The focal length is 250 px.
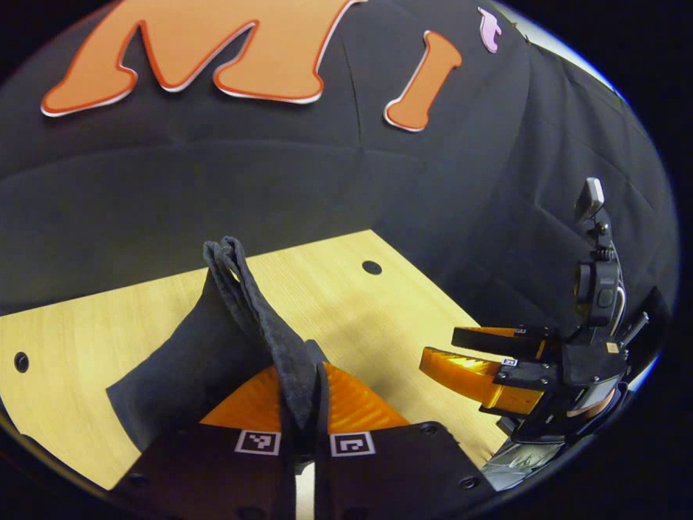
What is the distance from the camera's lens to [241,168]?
316mm

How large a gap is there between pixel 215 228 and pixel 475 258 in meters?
0.94

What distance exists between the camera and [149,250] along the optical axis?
12.26 inches

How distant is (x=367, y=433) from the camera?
65mm

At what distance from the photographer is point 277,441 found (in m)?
0.06

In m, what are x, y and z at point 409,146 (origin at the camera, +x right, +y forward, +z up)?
(0.155, 0.509, 0.291)

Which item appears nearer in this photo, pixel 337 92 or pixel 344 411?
pixel 344 411

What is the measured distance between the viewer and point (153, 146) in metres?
0.20

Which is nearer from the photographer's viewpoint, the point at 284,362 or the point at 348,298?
the point at 284,362

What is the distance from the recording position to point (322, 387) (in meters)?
0.10

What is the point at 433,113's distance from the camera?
0.45 meters

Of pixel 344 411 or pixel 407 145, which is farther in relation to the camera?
pixel 407 145

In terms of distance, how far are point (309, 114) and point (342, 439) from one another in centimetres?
39.5

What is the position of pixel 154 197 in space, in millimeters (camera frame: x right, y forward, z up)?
(-257, 256, 99)

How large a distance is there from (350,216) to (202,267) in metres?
0.37

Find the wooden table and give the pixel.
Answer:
(65, 341)

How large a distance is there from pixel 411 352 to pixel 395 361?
0.04 metres

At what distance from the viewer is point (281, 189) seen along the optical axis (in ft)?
1.32
